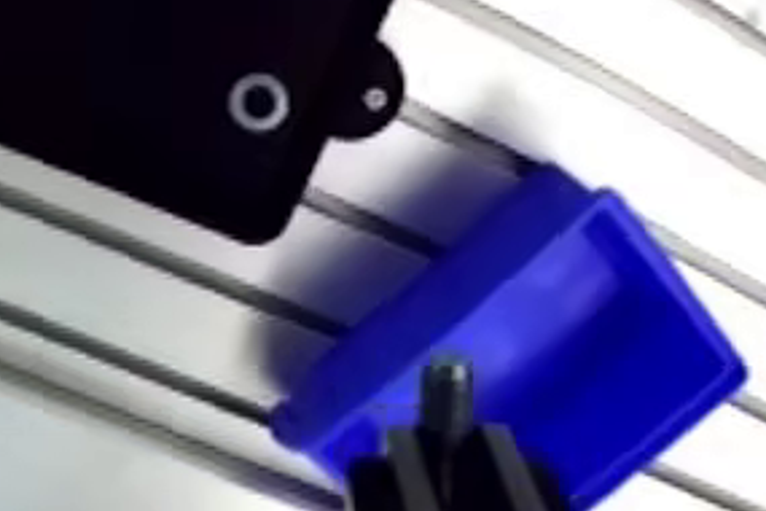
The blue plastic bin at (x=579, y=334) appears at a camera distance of 45cm.
